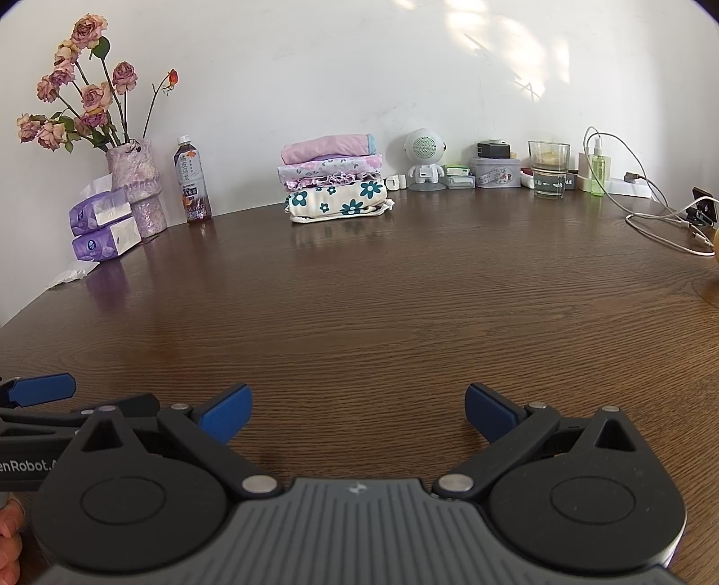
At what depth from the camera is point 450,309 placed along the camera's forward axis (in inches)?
9.68

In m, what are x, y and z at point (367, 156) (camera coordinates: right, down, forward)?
(0.012, -0.234, 0.499)

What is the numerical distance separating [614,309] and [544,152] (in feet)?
1.48

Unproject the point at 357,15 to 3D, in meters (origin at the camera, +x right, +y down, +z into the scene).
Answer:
(-0.004, -0.642, 0.543)

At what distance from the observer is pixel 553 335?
19.9cm

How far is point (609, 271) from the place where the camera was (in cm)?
26.8

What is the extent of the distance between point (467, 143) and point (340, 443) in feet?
2.41

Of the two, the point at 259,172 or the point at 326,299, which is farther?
the point at 259,172

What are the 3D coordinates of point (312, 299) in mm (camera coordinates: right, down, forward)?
(-41, -4, 288)

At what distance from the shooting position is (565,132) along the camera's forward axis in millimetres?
646

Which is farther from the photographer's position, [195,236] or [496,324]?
[195,236]

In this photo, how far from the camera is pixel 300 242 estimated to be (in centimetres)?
43.6

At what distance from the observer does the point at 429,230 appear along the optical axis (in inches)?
16.59

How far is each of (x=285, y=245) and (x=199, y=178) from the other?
41.9cm

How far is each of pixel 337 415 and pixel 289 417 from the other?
1.03 inches

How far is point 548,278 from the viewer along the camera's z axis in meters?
0.27

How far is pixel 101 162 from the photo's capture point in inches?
26.54

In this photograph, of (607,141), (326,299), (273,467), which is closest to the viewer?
(273,467)

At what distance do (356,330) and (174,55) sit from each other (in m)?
0.84

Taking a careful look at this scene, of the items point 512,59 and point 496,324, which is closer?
point 496,324

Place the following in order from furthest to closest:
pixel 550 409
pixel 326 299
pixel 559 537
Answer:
pixel 326 299, pixel 550 409, pixel 559 537

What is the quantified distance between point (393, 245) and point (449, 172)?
0.38 meters

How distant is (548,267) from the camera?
0.951 feet
